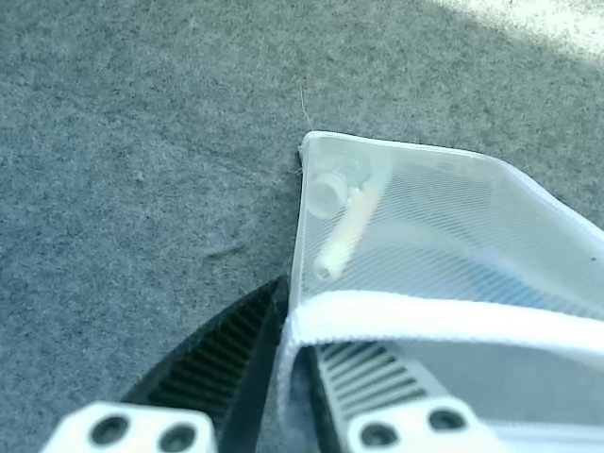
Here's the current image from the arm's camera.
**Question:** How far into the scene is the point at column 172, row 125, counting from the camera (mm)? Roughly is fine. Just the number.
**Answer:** 287

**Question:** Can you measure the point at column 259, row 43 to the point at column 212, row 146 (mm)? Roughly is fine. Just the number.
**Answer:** 77

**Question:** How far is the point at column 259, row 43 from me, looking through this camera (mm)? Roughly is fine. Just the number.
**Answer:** 290

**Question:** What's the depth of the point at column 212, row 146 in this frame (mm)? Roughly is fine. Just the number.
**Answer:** 285

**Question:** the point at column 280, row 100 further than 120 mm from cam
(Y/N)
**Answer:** Y

